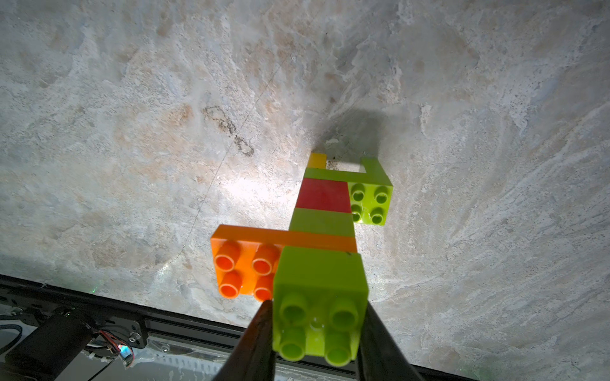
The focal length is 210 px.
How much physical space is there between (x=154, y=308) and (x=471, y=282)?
44.0cm

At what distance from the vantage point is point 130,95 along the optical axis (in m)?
0.191

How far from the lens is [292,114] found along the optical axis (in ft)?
0.626

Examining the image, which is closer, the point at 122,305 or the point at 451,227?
the point at 451,227

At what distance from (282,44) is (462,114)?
0.160 m

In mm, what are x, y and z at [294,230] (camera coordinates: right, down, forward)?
(-7, 17, 94)

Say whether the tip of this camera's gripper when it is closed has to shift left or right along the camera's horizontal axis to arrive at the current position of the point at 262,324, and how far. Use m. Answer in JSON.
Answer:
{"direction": "left", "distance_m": 0.018}

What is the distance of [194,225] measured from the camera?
248 mm

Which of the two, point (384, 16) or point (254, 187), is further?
point (254, 187)

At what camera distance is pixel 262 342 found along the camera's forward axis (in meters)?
0.072

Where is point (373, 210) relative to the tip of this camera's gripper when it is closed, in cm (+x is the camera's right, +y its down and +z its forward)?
(4.4, -3.6, 5.7)

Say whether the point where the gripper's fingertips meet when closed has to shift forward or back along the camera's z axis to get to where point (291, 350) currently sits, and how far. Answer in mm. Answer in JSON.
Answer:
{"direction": "back", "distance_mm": 22}

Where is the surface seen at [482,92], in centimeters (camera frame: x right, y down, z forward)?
(14.1, -7.4, 17.6)

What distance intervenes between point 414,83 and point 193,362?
1.608 ft

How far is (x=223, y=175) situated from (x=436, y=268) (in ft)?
0.866

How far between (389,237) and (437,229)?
2.01 inches

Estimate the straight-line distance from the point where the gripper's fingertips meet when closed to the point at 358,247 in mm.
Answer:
164

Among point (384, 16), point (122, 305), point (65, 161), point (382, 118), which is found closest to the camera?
point (384, 16)

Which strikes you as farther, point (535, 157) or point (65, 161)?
point (65, 161)

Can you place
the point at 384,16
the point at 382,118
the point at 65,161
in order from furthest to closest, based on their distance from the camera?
the point at 65,161, the point at 382,118, the point at 384,16

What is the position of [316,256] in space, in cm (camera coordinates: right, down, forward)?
(0.2, 2.3, 8.0)

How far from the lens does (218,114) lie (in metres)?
0.194

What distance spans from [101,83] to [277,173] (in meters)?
0.170

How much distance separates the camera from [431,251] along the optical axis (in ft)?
0.808

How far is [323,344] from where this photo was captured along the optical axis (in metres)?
0.073

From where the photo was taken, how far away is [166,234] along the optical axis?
0.256 meters

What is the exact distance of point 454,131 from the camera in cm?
19.0
